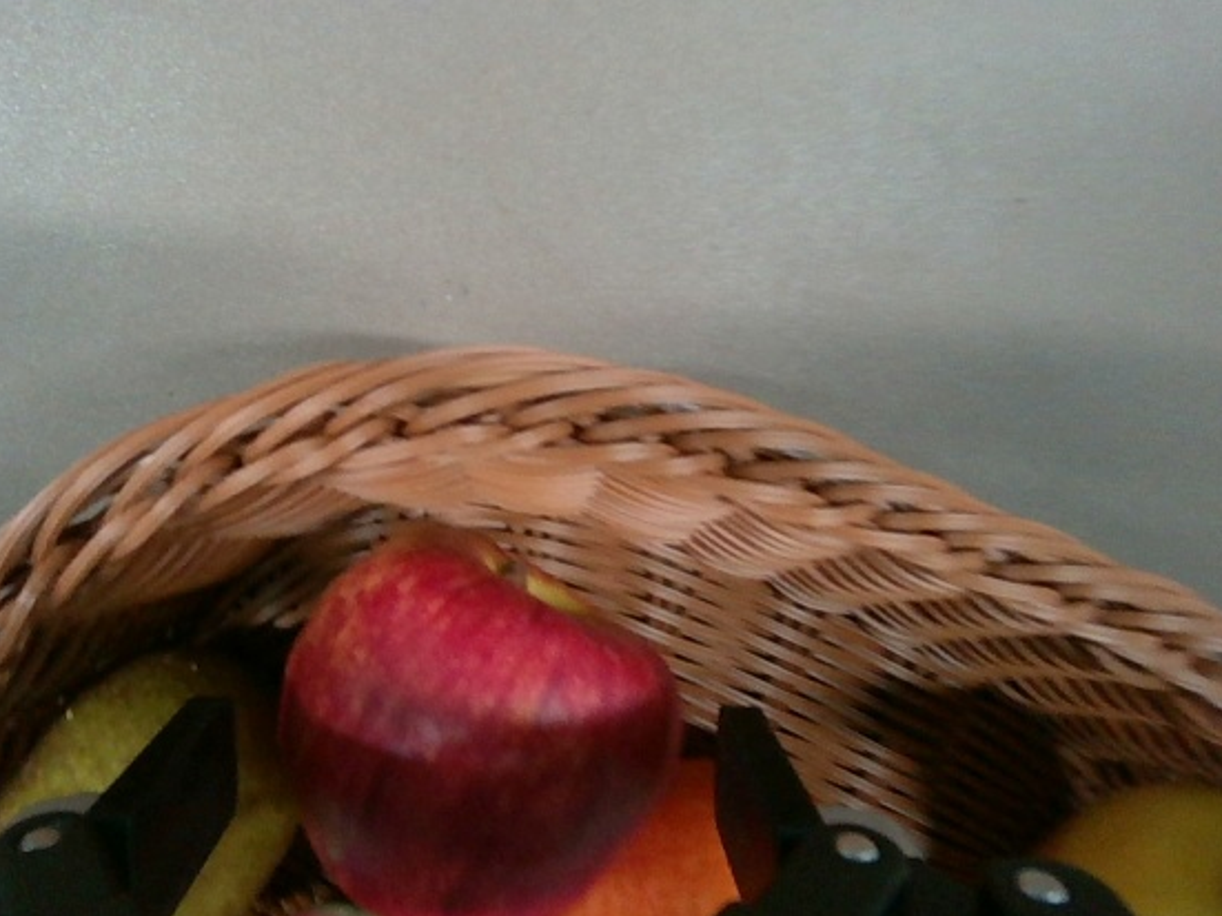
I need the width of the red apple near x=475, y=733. Probably around 6.6 cm.
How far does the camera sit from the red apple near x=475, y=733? About 13.4 cm.
